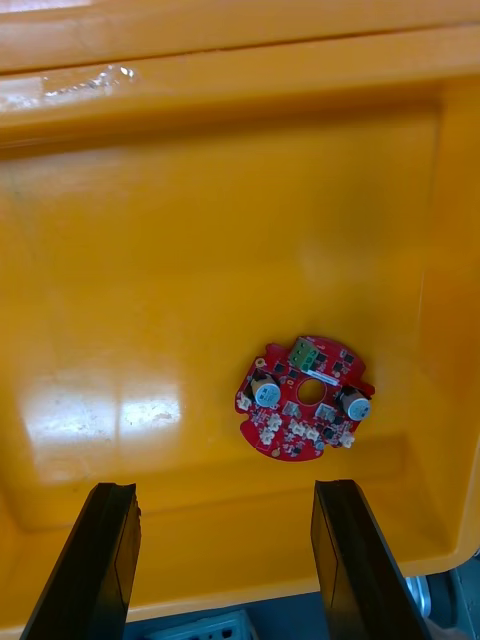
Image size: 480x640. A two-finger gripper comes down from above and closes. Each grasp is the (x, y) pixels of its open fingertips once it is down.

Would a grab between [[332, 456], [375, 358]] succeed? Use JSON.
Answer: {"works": true}

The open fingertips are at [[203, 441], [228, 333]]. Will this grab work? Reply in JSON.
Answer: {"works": false, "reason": "misses"}

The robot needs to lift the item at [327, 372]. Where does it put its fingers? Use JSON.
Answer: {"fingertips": [[225, 428], [311, 330]]}

